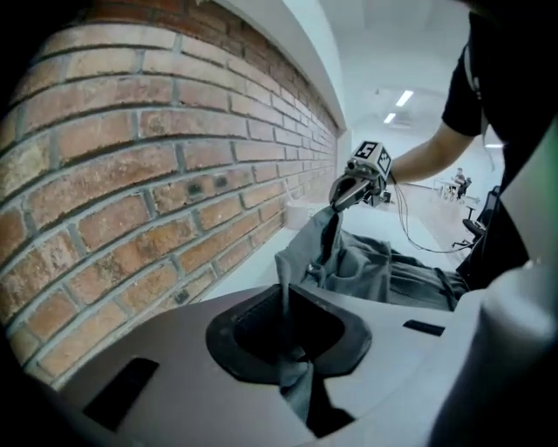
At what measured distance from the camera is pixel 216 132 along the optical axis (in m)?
0.215

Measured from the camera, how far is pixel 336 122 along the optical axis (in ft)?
3.862

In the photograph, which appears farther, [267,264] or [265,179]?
[265,179]

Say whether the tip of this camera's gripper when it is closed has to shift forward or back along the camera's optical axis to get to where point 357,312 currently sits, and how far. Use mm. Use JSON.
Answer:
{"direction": "back", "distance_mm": 52}

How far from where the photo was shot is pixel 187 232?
206 mm

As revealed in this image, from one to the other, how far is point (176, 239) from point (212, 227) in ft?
0.247

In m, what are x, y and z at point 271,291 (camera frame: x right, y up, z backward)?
(-0.008, -0.054, -0.095)

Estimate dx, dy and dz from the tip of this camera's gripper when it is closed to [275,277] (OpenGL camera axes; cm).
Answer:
(-2.3, -7.5, -18.0)

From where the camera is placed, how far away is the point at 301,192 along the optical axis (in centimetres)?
63.9

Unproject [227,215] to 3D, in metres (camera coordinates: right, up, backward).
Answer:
(-0.121, 0.015, -0.283)

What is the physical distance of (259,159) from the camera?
0.341 metres

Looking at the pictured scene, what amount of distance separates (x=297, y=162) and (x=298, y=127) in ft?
0.549

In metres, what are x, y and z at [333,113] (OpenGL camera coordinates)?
(0.448, 0.943, -0.899)

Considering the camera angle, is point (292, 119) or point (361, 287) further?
point (292, 119)

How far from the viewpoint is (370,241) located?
332 millimetres

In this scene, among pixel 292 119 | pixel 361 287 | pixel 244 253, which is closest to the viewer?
pixel 361 287

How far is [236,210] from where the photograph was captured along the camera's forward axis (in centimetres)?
30.3

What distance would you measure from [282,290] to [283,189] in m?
0.422

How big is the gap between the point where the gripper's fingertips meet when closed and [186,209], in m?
0.209

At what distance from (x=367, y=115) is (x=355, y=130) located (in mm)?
288

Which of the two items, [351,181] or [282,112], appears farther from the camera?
[282,112]

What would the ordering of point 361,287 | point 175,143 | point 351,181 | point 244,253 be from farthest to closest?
point 244,253
point 351,181
point 361,287
point 175,143

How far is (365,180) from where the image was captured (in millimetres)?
263

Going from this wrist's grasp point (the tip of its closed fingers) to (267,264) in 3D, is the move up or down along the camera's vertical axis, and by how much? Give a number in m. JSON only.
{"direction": "down", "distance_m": 0.058}

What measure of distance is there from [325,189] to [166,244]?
1192 millimetres

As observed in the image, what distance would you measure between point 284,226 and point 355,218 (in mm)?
318

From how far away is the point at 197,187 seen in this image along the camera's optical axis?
0.210 m
